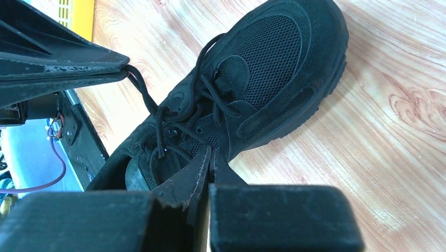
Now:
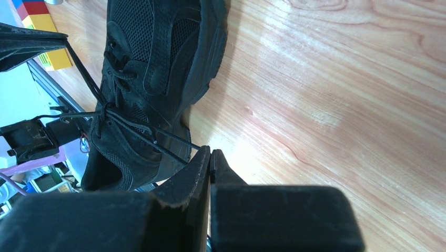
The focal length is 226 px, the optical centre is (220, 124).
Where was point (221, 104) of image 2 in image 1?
[274, 162]
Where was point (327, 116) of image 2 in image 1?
[390, 218]
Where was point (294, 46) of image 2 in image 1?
[385, 148]
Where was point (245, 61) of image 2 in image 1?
[324, 138]
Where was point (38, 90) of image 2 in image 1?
hidden
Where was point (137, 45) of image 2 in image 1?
[261, 92]
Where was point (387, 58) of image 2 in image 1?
out of view
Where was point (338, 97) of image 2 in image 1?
[410, 208]
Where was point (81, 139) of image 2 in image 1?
[54, 121]
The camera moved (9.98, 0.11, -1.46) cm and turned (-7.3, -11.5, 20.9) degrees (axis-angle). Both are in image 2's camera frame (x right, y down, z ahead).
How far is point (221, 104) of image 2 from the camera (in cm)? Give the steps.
Same point in image 1: (274, 162)
Lens distortion: small
Without the rotation = (274, 162) rotated by (7.3, 11.5, -20.9) degrees = (329, 103)
Parallax in x = 329 - 221 = 108 px
Pixels from centre = 329 - 220 = 109 px
Depth = (focal length · move right - pixels from centre · move ahead) / parallax = (226 · 9.98 - 109 · (-1.46)) / 108 = (2255.48 - (-159.14)) / 108 = 2414.62 / 108 = 22.4 cm
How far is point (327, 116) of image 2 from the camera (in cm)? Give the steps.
Same point in image 1: (390, 218)
Lens distortion: small
Without the rotation = (390, 218) rotated by (7.3, 11.5, -20.9) degrees = (491, 116)
Parallax in x = 491 - 327 = 164 px
Pixels from centre = 491 - 220 = 271 px
Depth = (focal length · move right - pixels from centre · move ahead) / parallax = (226 · 9.98 - 271 · (-1.46)) / 164 = (2255.48 - (-395.66)) / 164 = 2651.14 / 164 = 16.2 cm
